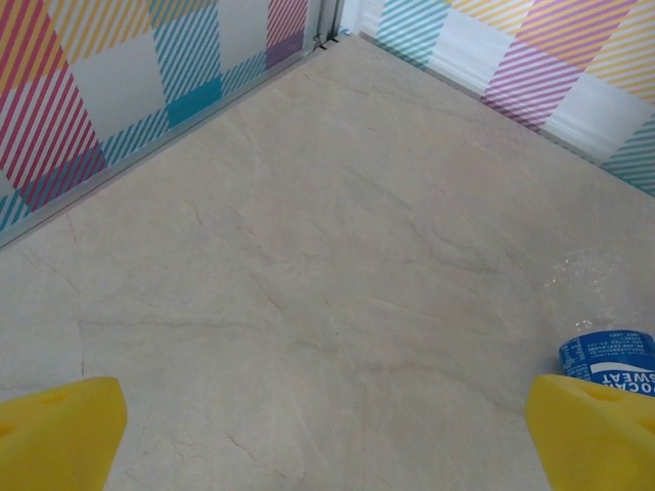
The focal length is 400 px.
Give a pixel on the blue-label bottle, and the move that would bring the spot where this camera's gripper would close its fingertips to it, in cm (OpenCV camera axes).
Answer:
(611, 358), offset (20.1, 4.2, 18.3)

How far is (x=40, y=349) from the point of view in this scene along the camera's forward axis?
0.902 ft

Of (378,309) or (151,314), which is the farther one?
(378,309)

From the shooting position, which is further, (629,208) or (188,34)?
(629,208)

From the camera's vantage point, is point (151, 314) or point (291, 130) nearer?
point (151, 314)

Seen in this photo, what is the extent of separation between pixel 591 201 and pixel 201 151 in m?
0.429

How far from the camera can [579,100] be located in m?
0.473

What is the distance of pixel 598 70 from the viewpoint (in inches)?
17.50

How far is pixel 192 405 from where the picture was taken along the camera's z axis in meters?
0.271

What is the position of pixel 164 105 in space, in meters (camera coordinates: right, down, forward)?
(-0.176, -0.157, 0.446)

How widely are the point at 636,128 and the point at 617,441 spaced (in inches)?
20.79

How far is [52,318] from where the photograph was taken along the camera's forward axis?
0.944 feet

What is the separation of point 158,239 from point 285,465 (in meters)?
0.202

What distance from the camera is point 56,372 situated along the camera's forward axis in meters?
0.269

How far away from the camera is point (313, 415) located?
0.279m

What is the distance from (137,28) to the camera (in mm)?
363

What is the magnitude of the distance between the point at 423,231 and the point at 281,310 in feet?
0.522

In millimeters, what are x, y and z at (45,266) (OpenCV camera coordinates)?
(-214, 15, 308)
